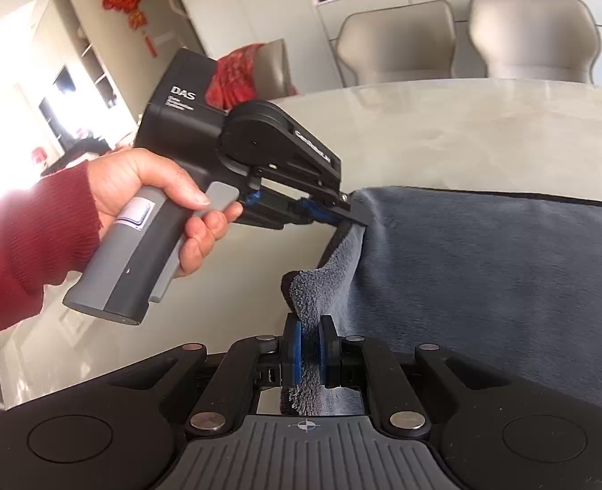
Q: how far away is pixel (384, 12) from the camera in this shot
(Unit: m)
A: 0.993 metres
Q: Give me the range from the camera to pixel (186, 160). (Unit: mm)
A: 218 millimetres
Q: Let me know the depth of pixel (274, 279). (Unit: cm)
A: 33.5 centimetres
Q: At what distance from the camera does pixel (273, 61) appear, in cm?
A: 109.2 centimetres
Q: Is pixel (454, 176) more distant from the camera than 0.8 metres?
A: nope
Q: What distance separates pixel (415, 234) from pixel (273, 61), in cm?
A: 106.0 centimetres
